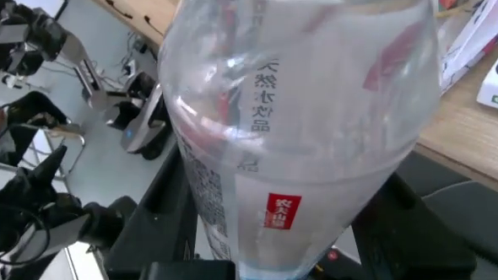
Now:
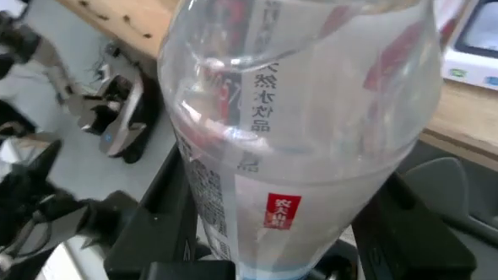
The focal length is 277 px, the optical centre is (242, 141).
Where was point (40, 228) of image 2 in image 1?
[41, 235]
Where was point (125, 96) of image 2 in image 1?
[148, 93]
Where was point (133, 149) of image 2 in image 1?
[154, 146]
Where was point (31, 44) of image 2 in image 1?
[58, 41]
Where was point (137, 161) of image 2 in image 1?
[156, 158]
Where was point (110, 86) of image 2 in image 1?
[133, 83]
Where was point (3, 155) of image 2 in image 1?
[36, 144]
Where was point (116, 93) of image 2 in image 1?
[139, 90]
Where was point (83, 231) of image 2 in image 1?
[86, 237]
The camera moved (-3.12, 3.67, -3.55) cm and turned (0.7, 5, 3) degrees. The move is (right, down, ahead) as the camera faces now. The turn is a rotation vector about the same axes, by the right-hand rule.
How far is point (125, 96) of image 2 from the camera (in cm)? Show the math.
Same point in image 1: (148, 93)
Lens distortion: small
Without the rotation = (148, 93) rotated by (-0.7, -5, -3) degrees = (118, 101)
Parallax in x = 118 - 125 = -7 px, too small to triangulate
Estimated depth ~ 166.8 cm
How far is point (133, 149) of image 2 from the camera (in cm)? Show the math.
Same point in image 1: (154, 146)
Lens distortion: small
Without the rotation = (154, 146) rotated by (-0.7, -5, -3) degrees = (127, 155)
Parallax in x = 127 - 133 = -6 px, too small to triangulate
Estimated depth ~ 166.3 cm
